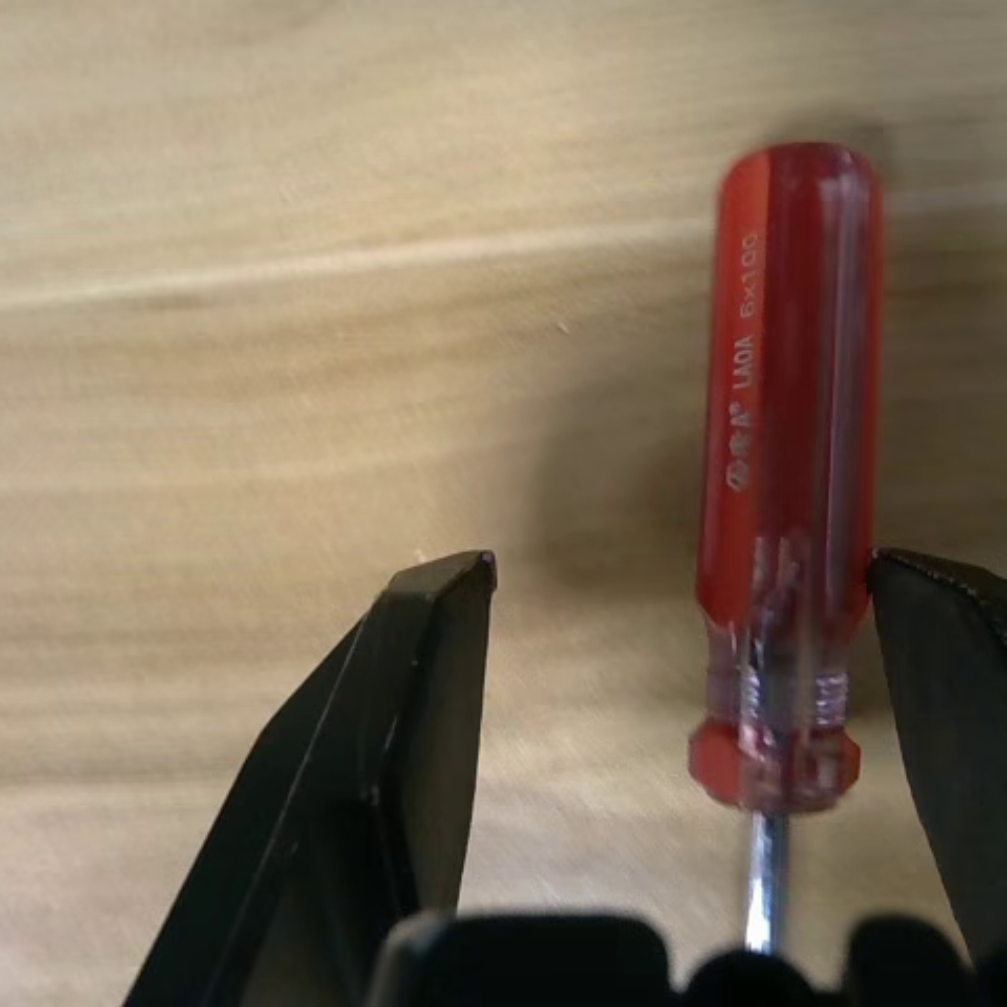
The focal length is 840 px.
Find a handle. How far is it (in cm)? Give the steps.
Location: (791, 485)
Endpoints: (772, 811), (803, 145)
Apparent size = sqrt((803 - 772)^2 + (811 - 145)^2) = 667 px
True size ≈ 8.5 cm
Depth = focal length * true size / apparent size = 840 * 8.5 / 667 = 10.7 cm
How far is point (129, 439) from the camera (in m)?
0.142
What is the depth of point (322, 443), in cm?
13.6
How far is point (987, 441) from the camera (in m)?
0.121
